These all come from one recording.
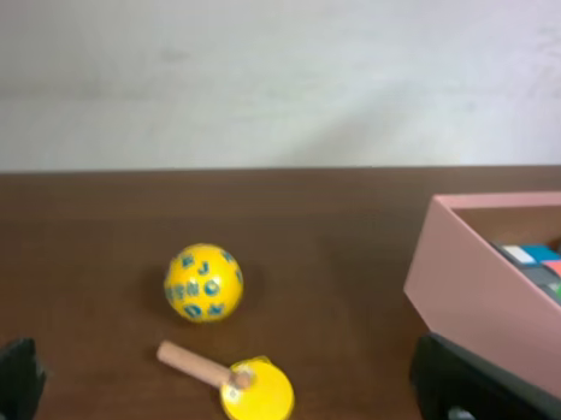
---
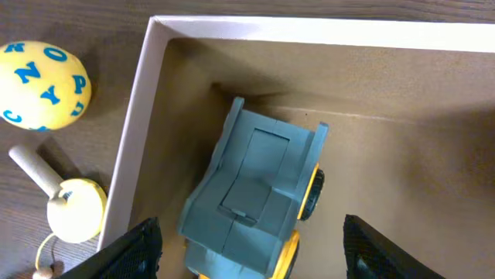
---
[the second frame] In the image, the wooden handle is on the left.
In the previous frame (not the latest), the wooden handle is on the left.
